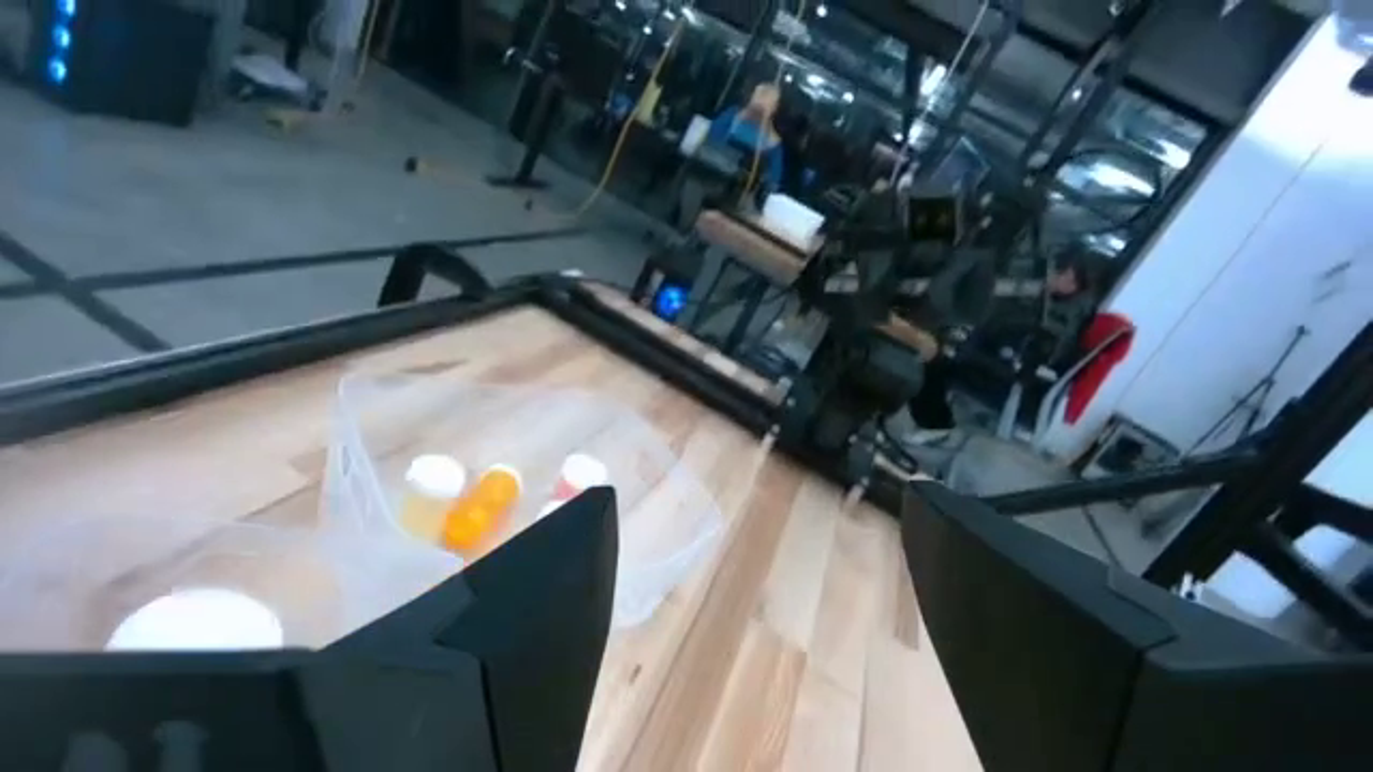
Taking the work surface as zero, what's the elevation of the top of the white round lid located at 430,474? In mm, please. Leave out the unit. 67
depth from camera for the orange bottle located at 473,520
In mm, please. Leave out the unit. 406
